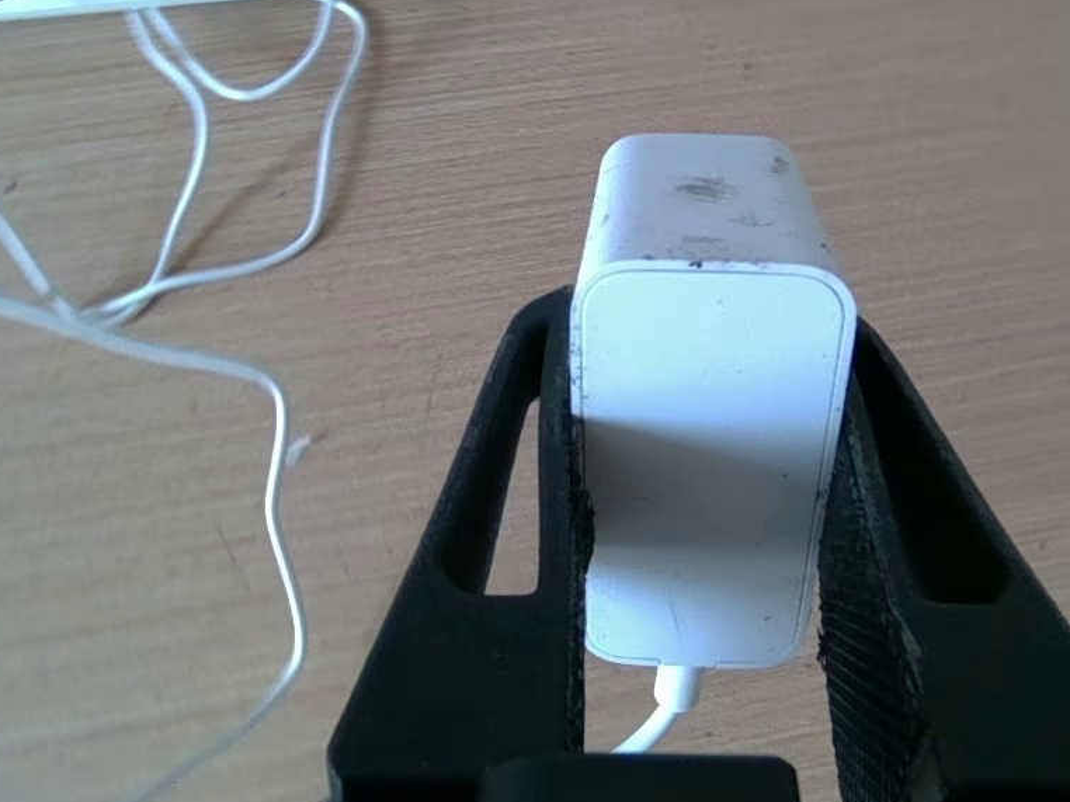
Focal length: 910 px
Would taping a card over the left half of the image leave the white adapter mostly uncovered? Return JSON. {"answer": "yes"}
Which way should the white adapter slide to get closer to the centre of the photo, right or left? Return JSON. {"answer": "left"}
